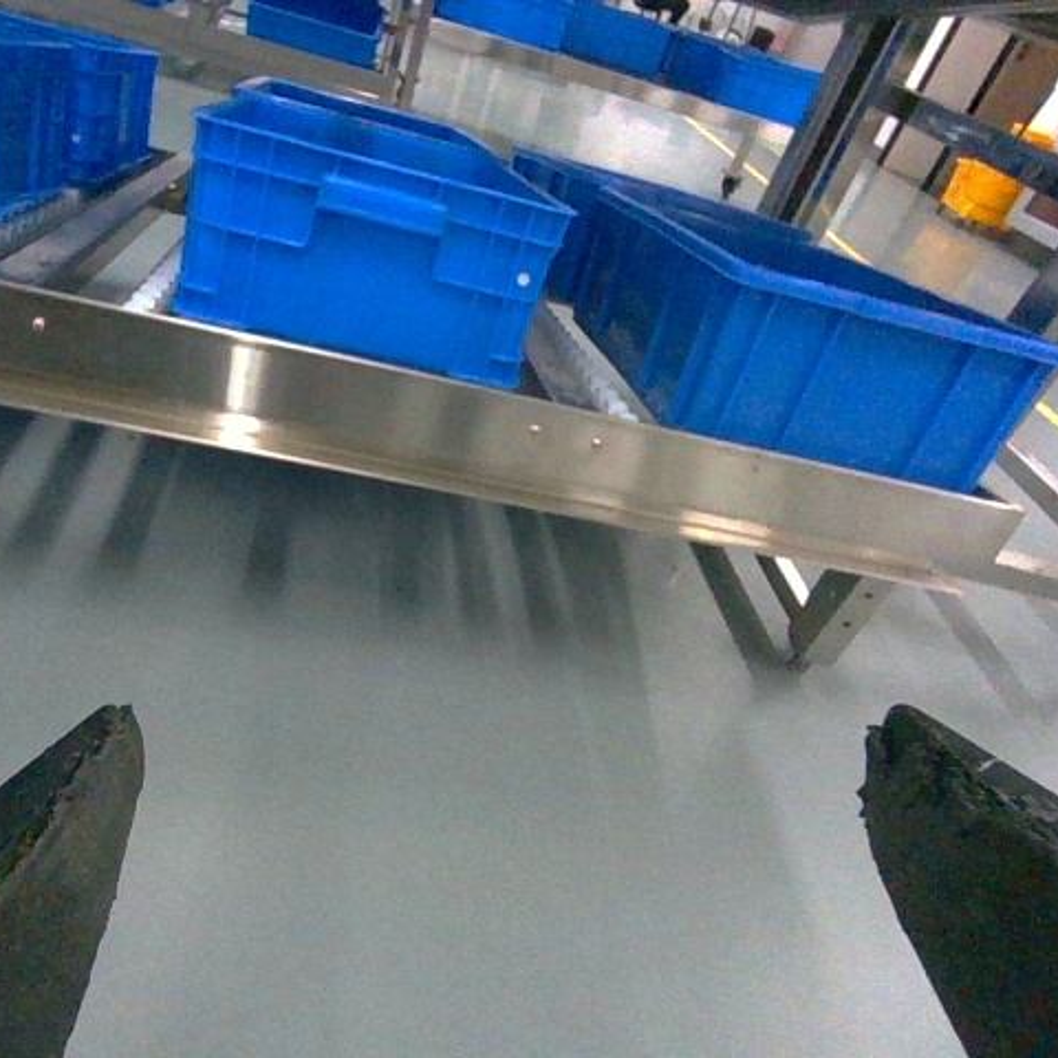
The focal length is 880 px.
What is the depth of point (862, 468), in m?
0.862
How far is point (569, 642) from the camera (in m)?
1.045
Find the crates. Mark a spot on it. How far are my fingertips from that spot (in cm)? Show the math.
Where the fingertips would meet: at (491, 744), depth ≈ 10.1 cm
Crates: at (378, 232), depth ≈ 70.6 cm
Forward = object depth − fingertip depth = 70.6 − 10.1 = 60.5 cm
Right of the fingertips ≈ -3.7 cm
Down from the fingertips ≈ -27.5 cm
Distance = √(forward² + right² + down²) = √(60.5² + (-3.7)² + (-27.5)²) = 66.6 cm
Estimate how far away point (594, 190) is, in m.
1.129
